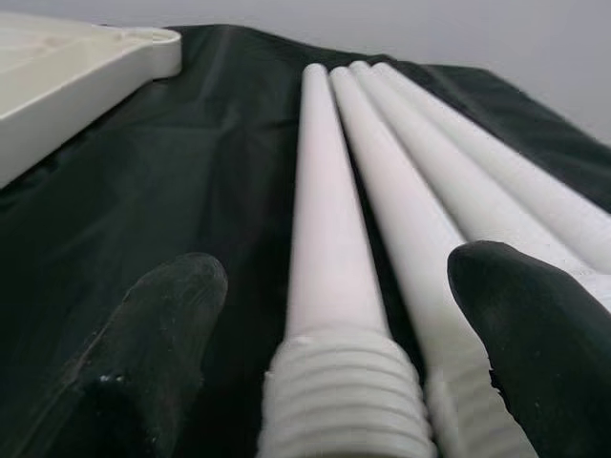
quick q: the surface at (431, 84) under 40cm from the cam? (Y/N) N
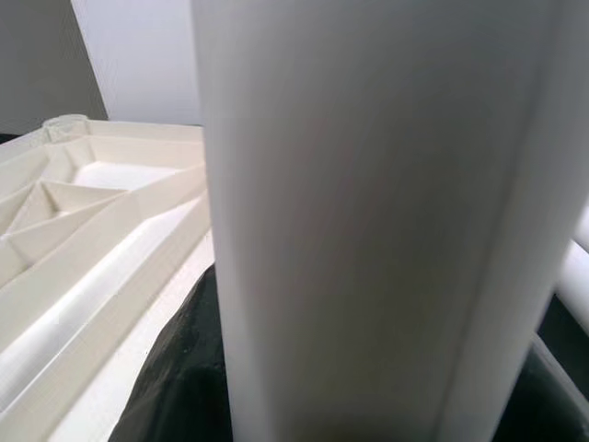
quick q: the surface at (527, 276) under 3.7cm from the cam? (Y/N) N
